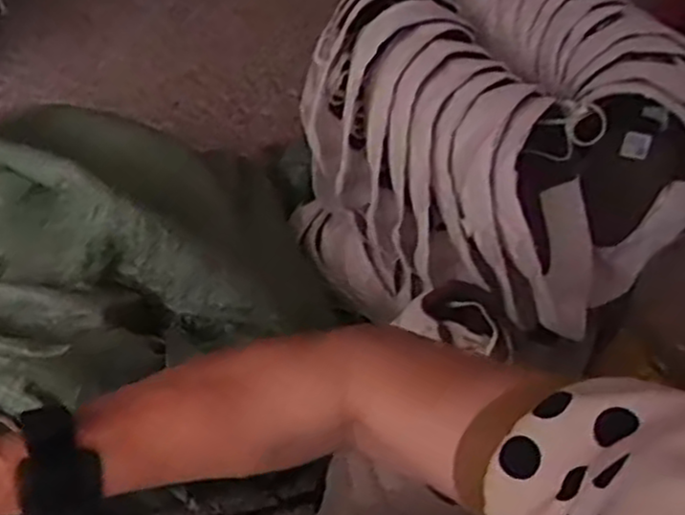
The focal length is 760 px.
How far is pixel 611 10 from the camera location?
908 mm

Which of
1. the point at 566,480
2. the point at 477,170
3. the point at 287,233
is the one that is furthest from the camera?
the point at 287,233

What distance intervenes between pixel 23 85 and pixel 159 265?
2.336 feet

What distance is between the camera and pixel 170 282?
0.787 meters

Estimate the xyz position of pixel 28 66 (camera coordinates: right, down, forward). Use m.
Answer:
(-0.546, -0.332, 1.314)

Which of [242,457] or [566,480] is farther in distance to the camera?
[242,457]

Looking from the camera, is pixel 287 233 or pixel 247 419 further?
pixel 287 233

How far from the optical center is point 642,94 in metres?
0.812

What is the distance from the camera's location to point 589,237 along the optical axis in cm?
86.9

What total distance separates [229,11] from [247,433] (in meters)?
1.349

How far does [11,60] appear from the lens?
1293mm

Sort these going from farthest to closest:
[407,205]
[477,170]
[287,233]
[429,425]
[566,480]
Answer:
[287,233] → [407,205] → [477,170] → [429,425] → [566,480]

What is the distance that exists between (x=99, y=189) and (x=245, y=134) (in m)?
0.563

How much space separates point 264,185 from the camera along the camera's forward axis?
101.3 cm

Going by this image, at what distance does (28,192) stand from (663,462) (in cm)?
81.4

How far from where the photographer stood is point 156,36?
1.399 meters

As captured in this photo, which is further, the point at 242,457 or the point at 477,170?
the point at 477,170

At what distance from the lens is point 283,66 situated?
54.95 inches

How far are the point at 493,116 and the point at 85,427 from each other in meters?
0.573

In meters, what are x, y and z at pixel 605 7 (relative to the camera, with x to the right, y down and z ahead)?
(0.300, -0.286, 0.916)

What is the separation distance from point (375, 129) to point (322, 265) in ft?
0.878

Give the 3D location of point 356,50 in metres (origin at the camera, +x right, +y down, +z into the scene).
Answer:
(0.015, -0.238, 0.899)

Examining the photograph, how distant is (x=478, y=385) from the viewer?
0.349 meters
